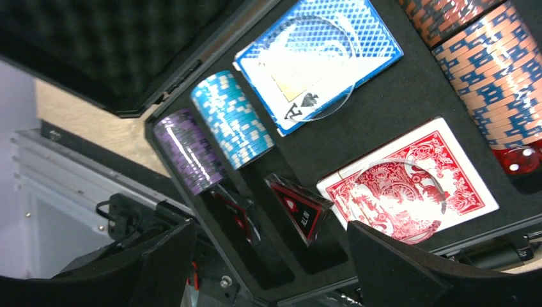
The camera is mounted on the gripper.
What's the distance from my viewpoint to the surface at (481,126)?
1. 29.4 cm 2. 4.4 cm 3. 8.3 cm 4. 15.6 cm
4
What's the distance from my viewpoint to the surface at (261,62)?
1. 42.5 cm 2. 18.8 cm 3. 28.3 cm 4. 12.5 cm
2
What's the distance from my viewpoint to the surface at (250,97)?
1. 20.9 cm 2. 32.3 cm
1
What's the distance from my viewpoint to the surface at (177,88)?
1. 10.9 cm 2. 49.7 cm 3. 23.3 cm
3
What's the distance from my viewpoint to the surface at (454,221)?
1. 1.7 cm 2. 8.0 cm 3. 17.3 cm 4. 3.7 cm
3
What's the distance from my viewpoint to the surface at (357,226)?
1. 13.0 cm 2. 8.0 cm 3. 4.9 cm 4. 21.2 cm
1
